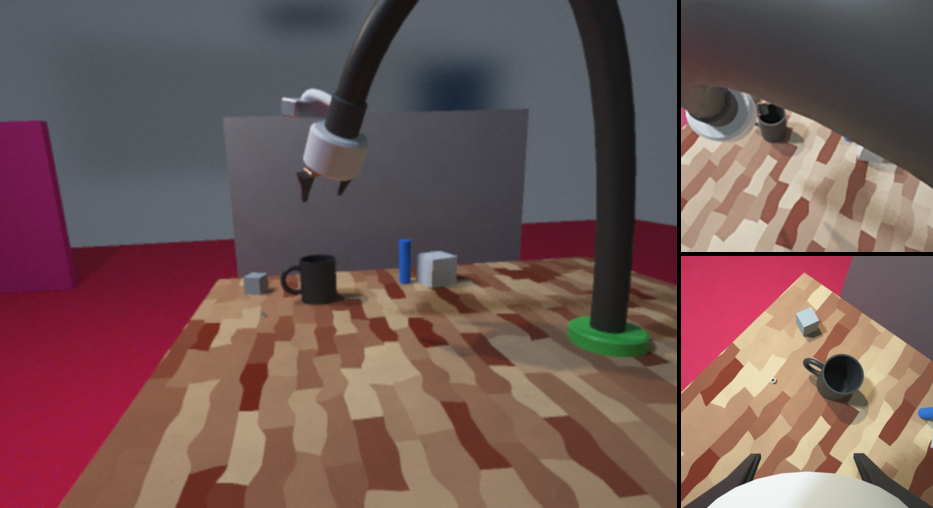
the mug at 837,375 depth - 13 inches
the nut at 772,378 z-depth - 12 inches
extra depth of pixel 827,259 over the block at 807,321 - 36 inches
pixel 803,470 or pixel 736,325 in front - pixel 803,470
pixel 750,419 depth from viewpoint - 12 inches
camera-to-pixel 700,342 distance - 40 inches
